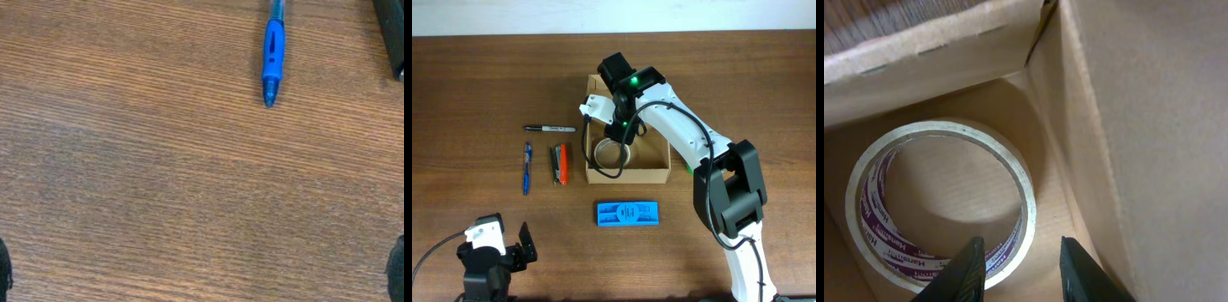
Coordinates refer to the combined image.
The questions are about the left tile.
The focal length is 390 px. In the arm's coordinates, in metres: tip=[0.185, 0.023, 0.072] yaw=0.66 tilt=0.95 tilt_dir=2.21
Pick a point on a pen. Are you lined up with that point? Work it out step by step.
Pen: at (275, 21)
Spot straight below the gripper: (192, 285)
Offset right in the picture: about 0.044 m
Offset up in the picture: about 0.145 m
Picture right, in the arm's axes = (cos(yaw), sin(yaw)) = (cos(0.66), sin(0.66)) = (0.790, 0.613)
Picture up, in the arm's axes = (-sin(yaw), cos(yaw)) = (-0.613, 0.790)
Move = offset right * picture right + offset up * picture up = 0.044 * (0.790, 0.613) + 0.145 * (-0.613, 0.790) = (-0.054, 0.142) m
New position = tip + move = (0.185, 0.023) + (-0.054, 0.142) = (0.131, 0.165) m
Distance to move = sqrt((-0.054)^2 + 0.142^2) = 0.152 m
Lined up (within 0.02 m)? 0.152 >= 0.02, so no
